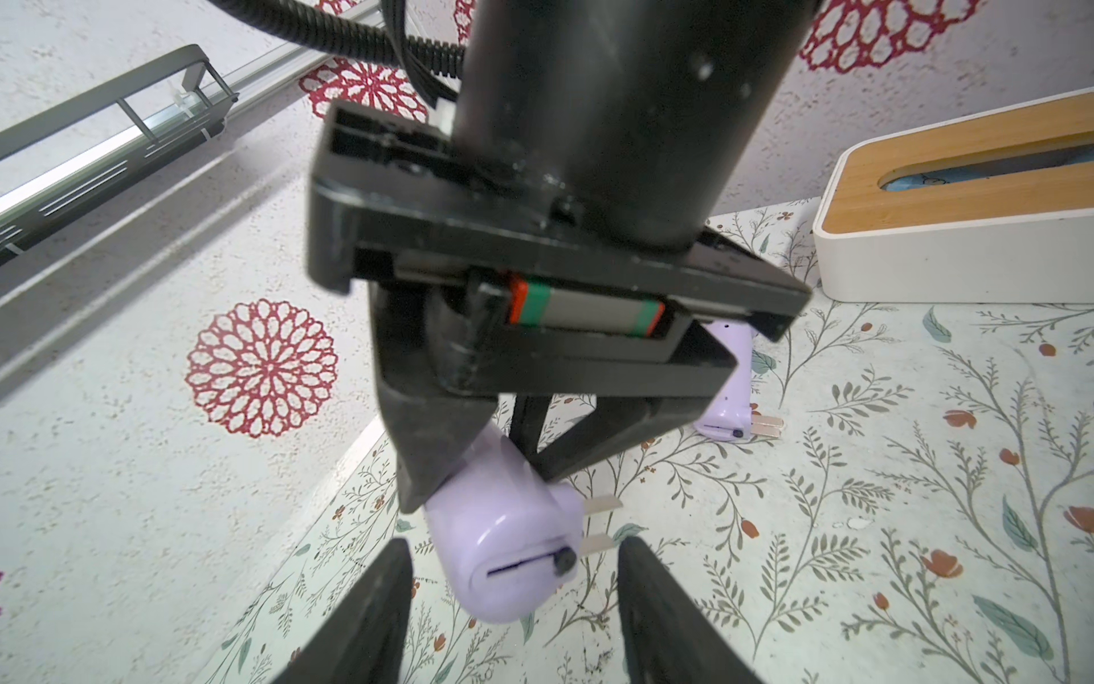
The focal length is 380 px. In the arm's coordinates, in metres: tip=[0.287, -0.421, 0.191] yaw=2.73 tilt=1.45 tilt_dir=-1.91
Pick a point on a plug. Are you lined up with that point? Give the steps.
Plug: pixel (599, 542)
Spot straight below the gripper: (521, 555)
Error right in the image: about -0.045 m, after correcting for the viewing angle (in raw pixels, the point is right of the landing spot)
Error up in the image: about 0.099 m
Image right, in the arm's axes = (cos(yaw), sin(yaw)) = (cos(2.73), sin(2.73)) = (-0.916, 0.400)
Image up, in the arm's axes = (-sin(yaw), cos(yaw)) = (-0.400, -0.916)
Move = error right * image right + error up * image up = -0.045 * (-0.916, 0.400) + 0.099 * (-0.400, -0.916) = (0.002, -0.109) m
Target = tip + move = (0.287, -0.421) + (0.002, -0.109) = (0.289, -0.530) m
Distance to move = sqrt(0.002^2 + (-0.109)^2) = 0.109 m
Lined up (within 0.02 m)? 0.109 >= 0.02, so no
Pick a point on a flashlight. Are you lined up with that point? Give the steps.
Flashlight: pixel (502, 514)
Spot straight below the gripper: (521, 555)
Error right in the image: about 0.002 m
Error up in the image: about 0.003 m
Image right, in the arm's axes = (cos(yaw), sin(yaw)) = (cos(2.73), sin(2.73)) = (-0.916, 0.400)
Image up, in the arm's axes = (-sin(yaw), cos(yaw)) = (-0.400, -0.916)
Move = error right * image right + error up * image up = 0.002 * (-0.916, 0.400) + 0.003 * (-0.400, -0.916) = (-0.003, -0.002) m
Target = tip + move = (0.287, -0.421) + (-0.003, -0.002) = (0.284, -0.423) m
Distance to move = sqrt((-0.003)^2 + (-0.002)^2) = 0.004 m
Lined up (within 0.02 m)? 0.004 < 0.02, so yes
